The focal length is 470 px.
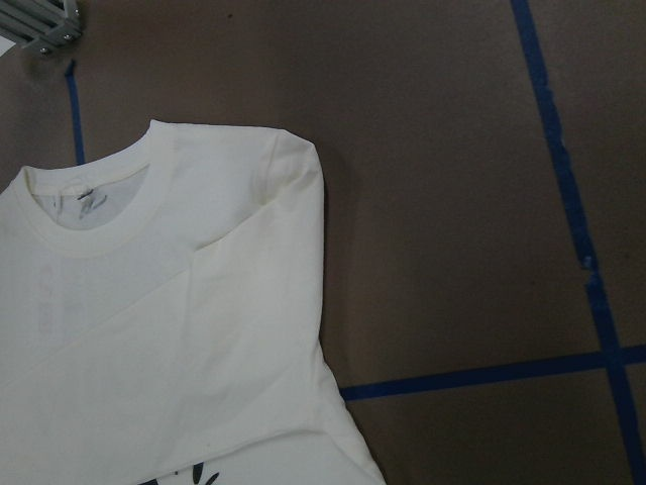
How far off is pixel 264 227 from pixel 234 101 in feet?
0.368

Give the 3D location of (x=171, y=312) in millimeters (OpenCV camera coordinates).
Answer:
(-130, 61, 397)

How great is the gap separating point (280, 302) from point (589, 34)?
10.91 inches

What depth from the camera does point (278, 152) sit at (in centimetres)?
36.5

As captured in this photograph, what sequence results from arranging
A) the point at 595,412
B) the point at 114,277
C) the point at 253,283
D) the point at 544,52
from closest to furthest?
the point at 595,412
the point at 544,52
the point at 253,283
the point at 114,277

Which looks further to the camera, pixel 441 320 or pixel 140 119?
pixel 140 119

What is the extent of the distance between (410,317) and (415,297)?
14 millimetres

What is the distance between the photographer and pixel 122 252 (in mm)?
422

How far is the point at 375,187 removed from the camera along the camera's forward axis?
0.340 meters

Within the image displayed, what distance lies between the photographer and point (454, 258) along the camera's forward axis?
1.034 ft

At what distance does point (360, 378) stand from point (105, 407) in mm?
240

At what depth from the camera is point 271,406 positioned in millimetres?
353

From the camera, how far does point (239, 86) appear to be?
1.280 ft

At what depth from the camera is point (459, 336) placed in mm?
310

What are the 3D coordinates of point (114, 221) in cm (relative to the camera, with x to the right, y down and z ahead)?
(-19.2, -1.8, 42.8)

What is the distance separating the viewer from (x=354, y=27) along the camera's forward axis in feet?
1.165

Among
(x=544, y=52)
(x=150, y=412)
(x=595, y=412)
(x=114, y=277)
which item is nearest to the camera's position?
(x=595, y=412)

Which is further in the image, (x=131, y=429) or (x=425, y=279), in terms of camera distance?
(x=131, y=429)

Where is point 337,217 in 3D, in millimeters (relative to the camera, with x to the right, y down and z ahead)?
(10, -17, 349)

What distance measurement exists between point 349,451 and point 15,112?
0.477 m

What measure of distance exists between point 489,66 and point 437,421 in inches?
9.52

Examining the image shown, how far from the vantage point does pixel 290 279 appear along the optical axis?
357 millimetres

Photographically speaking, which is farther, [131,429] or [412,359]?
[131,429]
